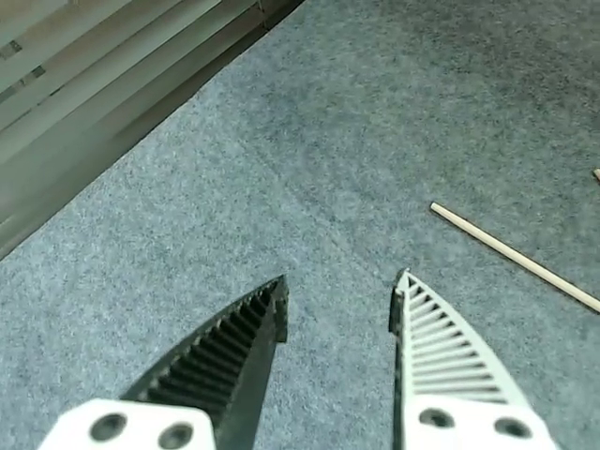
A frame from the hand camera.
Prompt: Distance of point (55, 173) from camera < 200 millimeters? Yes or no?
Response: No

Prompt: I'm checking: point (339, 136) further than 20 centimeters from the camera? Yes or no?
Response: Yes

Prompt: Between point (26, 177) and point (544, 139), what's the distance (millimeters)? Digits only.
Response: 394

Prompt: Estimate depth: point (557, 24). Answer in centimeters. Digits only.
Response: 32.2

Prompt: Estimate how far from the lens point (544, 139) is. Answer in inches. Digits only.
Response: 11.6

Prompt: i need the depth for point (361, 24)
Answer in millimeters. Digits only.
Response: 347

